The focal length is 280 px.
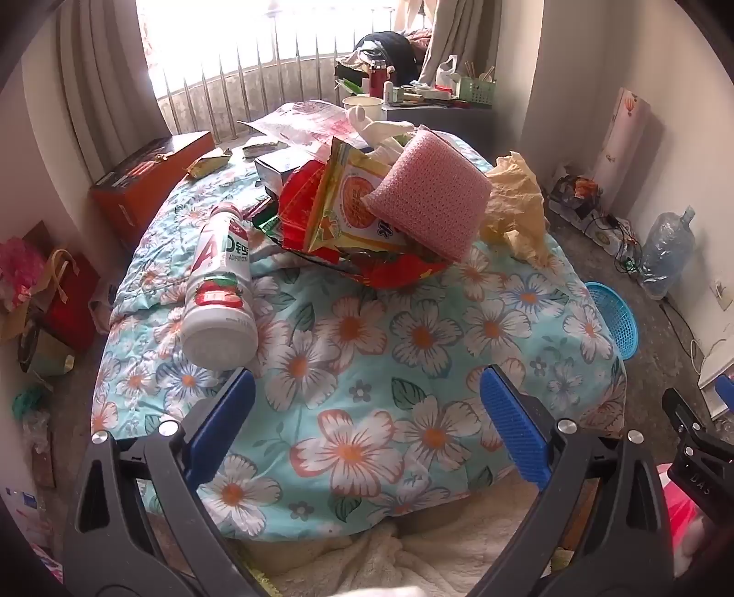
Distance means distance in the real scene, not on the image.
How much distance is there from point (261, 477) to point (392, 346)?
0.487 ft

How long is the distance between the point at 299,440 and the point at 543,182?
1741 mm

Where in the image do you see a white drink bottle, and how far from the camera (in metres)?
(220, 285), 0.200 metres

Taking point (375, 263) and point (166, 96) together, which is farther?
point (166, 96)

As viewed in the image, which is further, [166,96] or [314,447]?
[166,96]

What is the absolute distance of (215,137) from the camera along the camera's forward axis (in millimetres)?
1831

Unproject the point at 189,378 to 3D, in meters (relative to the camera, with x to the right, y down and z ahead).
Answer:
(-0.160, 0.077, 0.206)

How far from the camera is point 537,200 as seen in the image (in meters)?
0.241

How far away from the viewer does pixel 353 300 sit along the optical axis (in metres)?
0.260

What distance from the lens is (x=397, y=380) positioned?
0.697ft

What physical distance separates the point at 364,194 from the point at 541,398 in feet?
0.731

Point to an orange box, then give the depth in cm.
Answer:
(147, 184), 67.8 cm

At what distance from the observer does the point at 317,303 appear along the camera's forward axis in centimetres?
25.7

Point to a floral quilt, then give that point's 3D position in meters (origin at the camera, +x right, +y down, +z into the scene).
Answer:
[367,349], at (-0.001, 0.047, 0.229)

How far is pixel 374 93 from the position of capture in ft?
3.485

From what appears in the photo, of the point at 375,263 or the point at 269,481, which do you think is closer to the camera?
the point at 269,481

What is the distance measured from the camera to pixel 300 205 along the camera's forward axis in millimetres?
210

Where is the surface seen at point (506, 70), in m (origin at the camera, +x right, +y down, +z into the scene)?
(0.680, -1.098, 0.943)

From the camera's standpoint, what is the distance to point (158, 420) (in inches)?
6.91

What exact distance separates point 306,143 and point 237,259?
0.387ft
